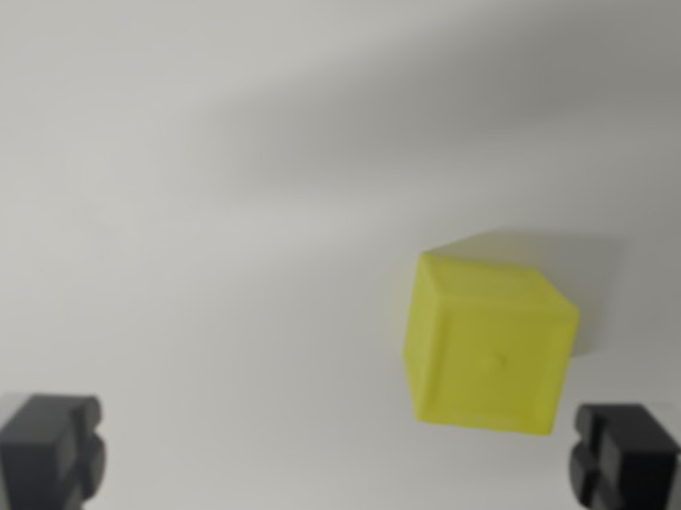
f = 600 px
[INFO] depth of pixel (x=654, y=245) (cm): 26.5
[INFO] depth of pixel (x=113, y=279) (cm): 27.4
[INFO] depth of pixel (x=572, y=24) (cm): 24.0
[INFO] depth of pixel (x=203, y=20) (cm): 24.2
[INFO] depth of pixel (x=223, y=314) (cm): 27.8
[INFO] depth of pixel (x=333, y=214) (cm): 26.3
